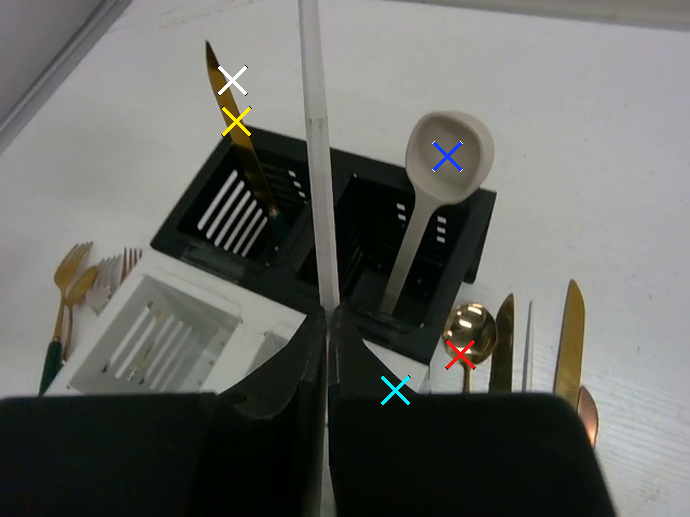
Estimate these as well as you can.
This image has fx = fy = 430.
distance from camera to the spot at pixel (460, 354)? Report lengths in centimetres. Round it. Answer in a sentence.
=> Its depth is about 32 centimeters.
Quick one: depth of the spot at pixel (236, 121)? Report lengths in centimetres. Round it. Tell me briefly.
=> About 28 centimeters.
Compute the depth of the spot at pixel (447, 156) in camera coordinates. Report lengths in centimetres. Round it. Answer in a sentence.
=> I'd estimate 23 centimeters.
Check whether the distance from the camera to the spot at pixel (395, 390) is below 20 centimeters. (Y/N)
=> Y
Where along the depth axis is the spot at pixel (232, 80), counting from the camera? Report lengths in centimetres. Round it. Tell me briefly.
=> 51 centimeters from the camera.
